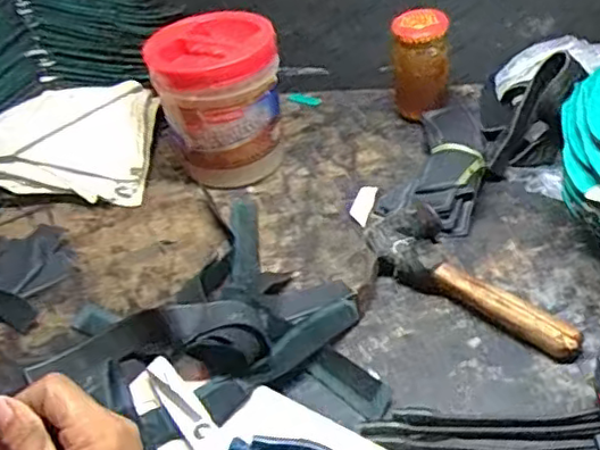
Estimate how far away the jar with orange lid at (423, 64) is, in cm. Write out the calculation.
Endpoints: (420, 7), (420, 120)
True size ≈ 12.3 cm
Size in pixels = 120 - 7 = 113 px
Focal length ≈ 690 px
Distance = focal length * true size / size in pixels = 690 * 12.3 / 113 = 75.1 cm
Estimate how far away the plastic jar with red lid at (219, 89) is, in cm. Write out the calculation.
Endpoints: (218, 11), (217, 189)
True size ≈ 18.0 cm
Size in pixels = sqrt((218 - 217)^2 + (189 - 11)^2) = 178 px
Distance = focal length * true size / size in pixels = 690 * 18.0 / 178 = 69.8 cm
